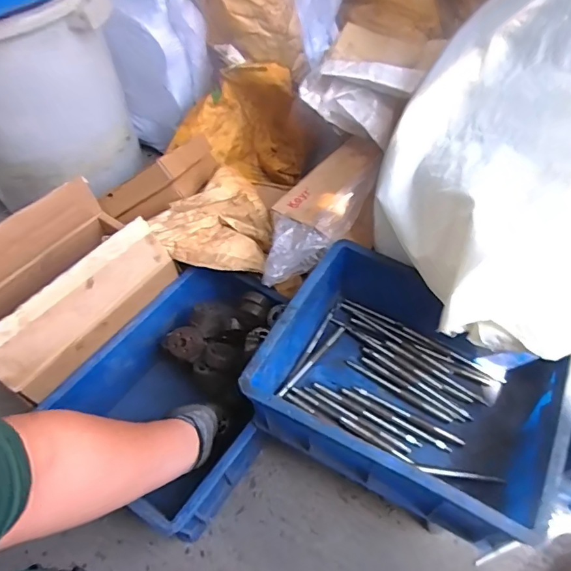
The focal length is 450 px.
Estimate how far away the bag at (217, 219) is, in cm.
83.2
